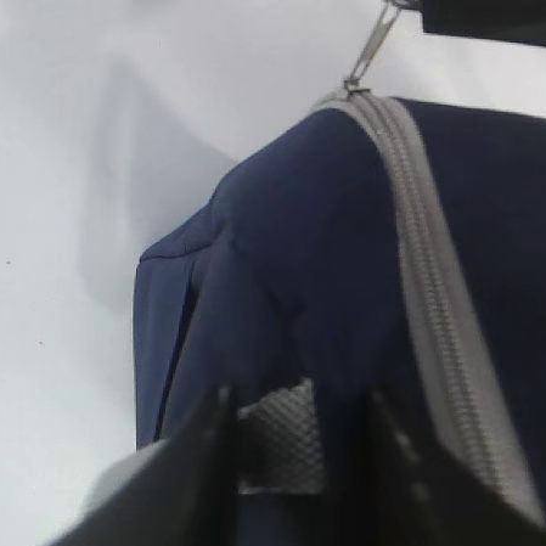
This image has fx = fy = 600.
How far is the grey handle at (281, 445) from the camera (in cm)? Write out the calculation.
True size ≈ 1.7 cm
Endpoints: (281, 388), (282, 494)
Size in pixels = √((282 − 281)² + (494 − 388)²) = 106 px
Depth = focal length × true size ÷ size in pixels = 600 × 1.7 ÷ 106 = 9.6 cm
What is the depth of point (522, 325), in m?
0.115
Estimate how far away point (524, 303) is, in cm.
11.7
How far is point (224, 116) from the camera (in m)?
0.294
